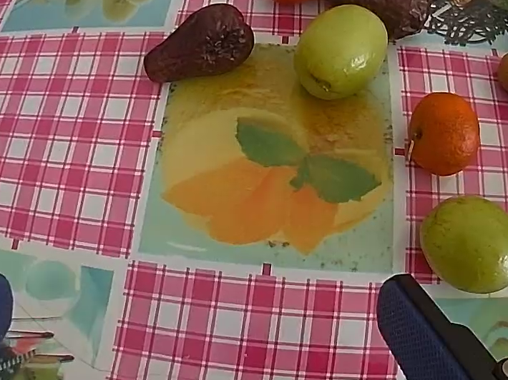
A gripper sweeps horizontally across the image from the right edge to the left edge. Which does it pass first, the green fruit near [471, 243] or the long dark wrinkled fruit near [212, 40]?
=> the green fruit
Suppose the long dark wrinkled fruit near [212, 40] was accidentally set down in the green fruit near [471, 243]'s spot. To return it, should it go left or right in this view?
=> left
If paint floods the photo upward from the bottom, does the green fruit near [471, 243] stay clear of it longer than the long dark wrinkled fruit near [212, 40]?
=> no
